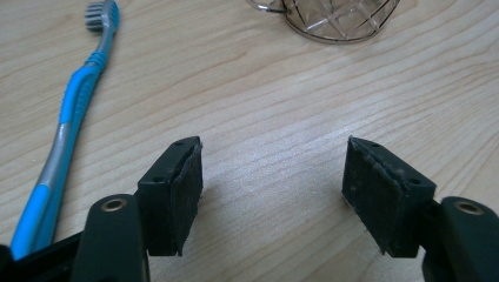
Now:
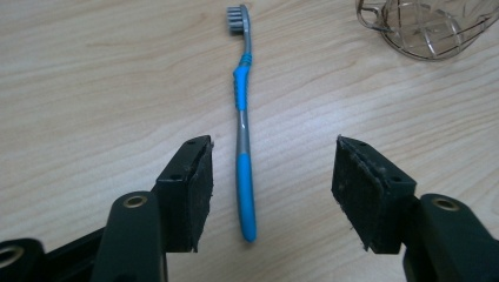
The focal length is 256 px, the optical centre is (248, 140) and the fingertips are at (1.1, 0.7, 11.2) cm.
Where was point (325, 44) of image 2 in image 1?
[211, 35]
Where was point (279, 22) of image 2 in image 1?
[159, 17]
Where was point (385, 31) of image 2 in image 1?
[285, 12]
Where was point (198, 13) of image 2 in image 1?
[62, 15]
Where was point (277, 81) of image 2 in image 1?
[140, 83]
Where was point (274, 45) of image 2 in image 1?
[146, 42]
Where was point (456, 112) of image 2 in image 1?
[376, 102]
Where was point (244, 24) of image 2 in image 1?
[102, 19]
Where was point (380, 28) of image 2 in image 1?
[280, 10]
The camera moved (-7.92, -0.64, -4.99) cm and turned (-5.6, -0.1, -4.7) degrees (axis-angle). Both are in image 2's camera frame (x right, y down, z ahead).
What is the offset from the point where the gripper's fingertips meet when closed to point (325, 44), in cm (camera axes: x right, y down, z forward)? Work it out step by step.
Same point in image 1: (211, 35)
Lens distortion: small
Without the rotation = (211, 35) rotated by (5.6, 0.1, 4.7) degrees = (220, 2)
Shift in x = 220 − 325 = -105 px
Pixels from centre = 220 − 248 = -28 px
Depth = (focal length × move right − pixels from centre × move ahead) / shift = (256 × (-7.92) − (-28) × (-4.99)) / (-105) = (-2027.52 − 139.72) / (-105) = -2167.24 / (-105) = 20.6 cm
Right of the camera ≈ 6.3 cm
Down from the camera ≈ -7.9 cm
Offset = (right, down, depth) − fingertips = (6.3, -7.9, 20.6) − (1.1, 0.7, 11.2) = (5.2, -8.6, 9.4) cm
Between the fingers? no
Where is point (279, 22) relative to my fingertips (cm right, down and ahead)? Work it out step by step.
Same point in image 1: (159, 17)
Lens distortion: small
Without the rotation = (159, 17) rotated by (5.6, 0.1, 4.7) degrees = (167, -23)
Shift in x = 167 − 279 = -112 px
Pixels from centre = 167 − 248 = -81 px
Depth = (focal length × move right − pixels from centre × move ahead) / shift = (256 × (-7.92) − (-81) × (-4.99)) / (-112) = (-2027.52 − 404.19) / (-112) = -2431.71 / (-112) = 21.7 cm
Right of the camera = (x − centre x) × depth / focal length = (279 − 248) × 21.7 / 256 = 2.6 cm
Down from the camera = (y − centre y) × depth / focal length = (22 − 140) × 21.7 / 256 = -10.0 cm
Offset = (right, down, depth) − fingertips = (2.6, -10.0, 21.7) − (1.1, 0.7, 11.2) = (1.5, -10.7, 10.5) cm
Between the fingers? no
